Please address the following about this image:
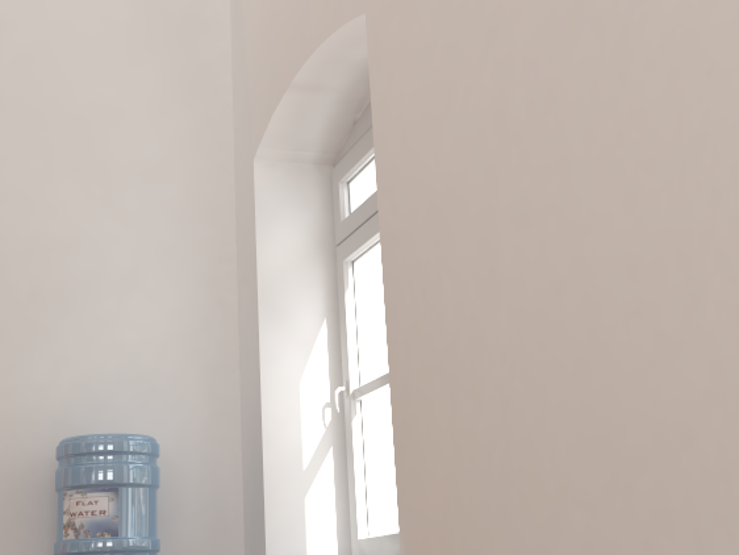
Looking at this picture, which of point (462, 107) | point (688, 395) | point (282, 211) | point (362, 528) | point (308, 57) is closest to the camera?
point (688, 395)

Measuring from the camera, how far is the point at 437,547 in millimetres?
2951

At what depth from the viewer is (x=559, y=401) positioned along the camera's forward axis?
2419mm

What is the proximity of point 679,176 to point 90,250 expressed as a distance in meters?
3.14

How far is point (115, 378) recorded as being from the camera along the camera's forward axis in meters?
4.62

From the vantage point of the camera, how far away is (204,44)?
5.14 m

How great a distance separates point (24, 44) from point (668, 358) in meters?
3.58

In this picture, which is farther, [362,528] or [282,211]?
[282,211]

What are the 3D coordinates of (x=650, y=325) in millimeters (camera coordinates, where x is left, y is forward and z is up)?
(-505, 2130, -85)

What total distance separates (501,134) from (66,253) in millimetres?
2518

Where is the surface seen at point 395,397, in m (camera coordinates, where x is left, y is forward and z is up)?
(-0.07, 3.24, -0.33)

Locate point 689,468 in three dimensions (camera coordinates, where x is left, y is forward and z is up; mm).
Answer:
(-540, 2015, -322)

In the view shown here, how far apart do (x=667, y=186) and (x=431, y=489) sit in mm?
1197

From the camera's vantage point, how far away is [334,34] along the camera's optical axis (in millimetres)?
3875

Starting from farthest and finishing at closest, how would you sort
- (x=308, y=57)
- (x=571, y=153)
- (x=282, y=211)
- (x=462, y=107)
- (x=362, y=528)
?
(x=282, y=211) > (x=362, y=528) > (x=308, y=57) > (x=462, y=107) > (x=571, y=153)

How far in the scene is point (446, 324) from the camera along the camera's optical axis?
2944 millimetres

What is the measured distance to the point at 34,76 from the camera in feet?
15.8

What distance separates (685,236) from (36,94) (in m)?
3.45

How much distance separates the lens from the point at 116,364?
15.2ft

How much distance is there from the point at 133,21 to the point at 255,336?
1544 mm

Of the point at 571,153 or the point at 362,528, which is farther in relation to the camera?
the point at 362,528

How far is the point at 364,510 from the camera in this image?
442 centimetres
